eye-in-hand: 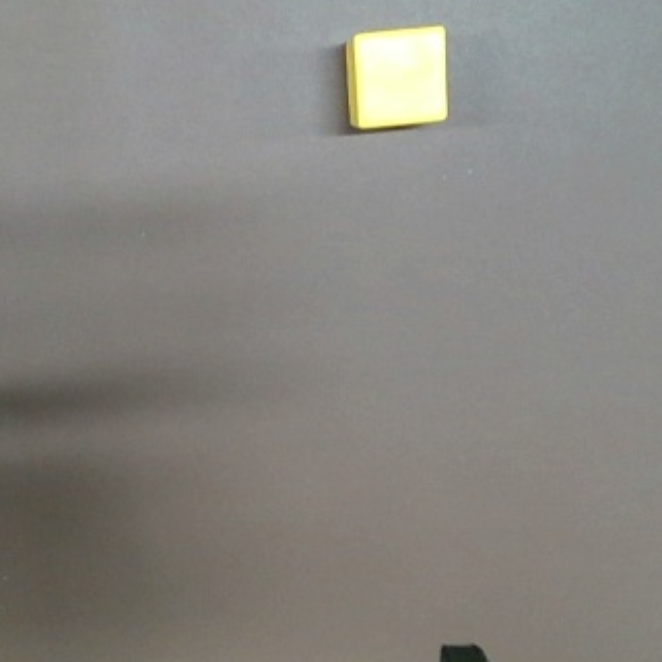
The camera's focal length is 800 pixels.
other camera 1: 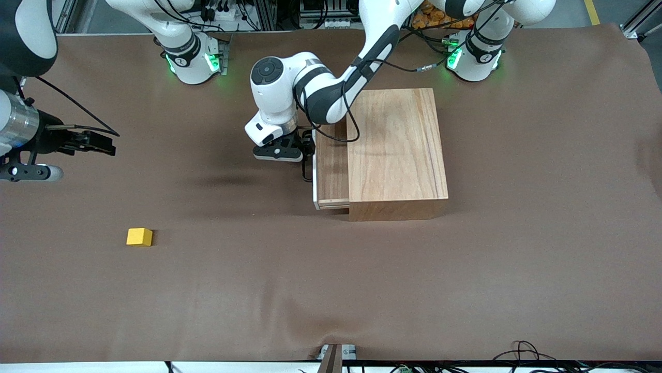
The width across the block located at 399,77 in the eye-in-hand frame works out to 56 mm.
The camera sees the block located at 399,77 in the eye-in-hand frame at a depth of 447 mm.
